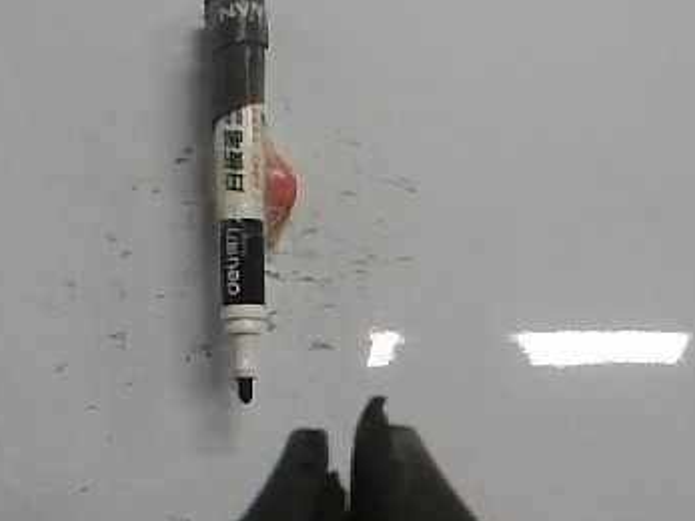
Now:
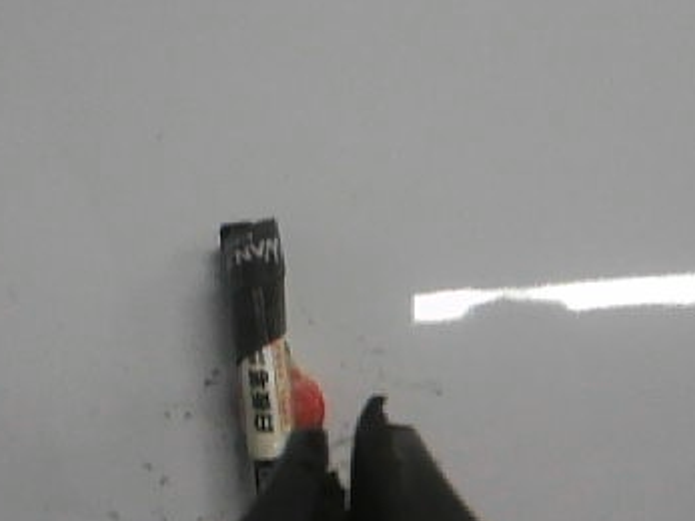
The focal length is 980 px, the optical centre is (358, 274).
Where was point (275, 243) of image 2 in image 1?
[260, 8]
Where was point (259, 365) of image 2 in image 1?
[235, 125]
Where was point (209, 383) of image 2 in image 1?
[180, 161]
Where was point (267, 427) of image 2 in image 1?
[237, 187]
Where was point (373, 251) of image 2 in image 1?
[357, 46]
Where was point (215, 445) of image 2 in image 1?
[181, 223]
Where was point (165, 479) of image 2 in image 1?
[127, 252]
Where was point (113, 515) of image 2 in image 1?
[69, 284]
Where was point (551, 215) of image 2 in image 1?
[538, 26]
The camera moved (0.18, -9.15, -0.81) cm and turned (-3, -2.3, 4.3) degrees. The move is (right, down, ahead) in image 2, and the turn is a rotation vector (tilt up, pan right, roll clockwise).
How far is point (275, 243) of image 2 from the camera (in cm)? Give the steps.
Same point in image 1: (260, 8)
Lens distortion: small
Without the rotation = (260, 8) rotated by (3, 2.3, -4.3) degrees = (277, -40)
Disparity in y = -40 - 243 = -283 px
Pixels from centre = -40 - 274 = -314 px
Depth = (focal length * move down - pixels from centre * move ahead) / disparity = (980 * (-9.15) - (-314) * (-0.81)) / (-283) = (-8967 - 254.34) / (-283) = -9221.34 / (-283) = 32.6 cm
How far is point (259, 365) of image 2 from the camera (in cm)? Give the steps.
Same point in image 1: (235, 125)
Lens distortion: small
Without the rotation = (235, 125) rotated by (3, 2.3, -4.3) degrees = (261, 81)
Disparity in y = 81 - 365 = -284 px
Pixels from centre = 81 - 274 = -193 px
Depth = (focal length * move down - pixels from centre * move ahead) / disparity = (980 * (-9.15) - (-193) * (-0.81)) / (-284) = (-8967 - 156.33) / (-284) = -9123.33 / (-284) = 32.1 cm
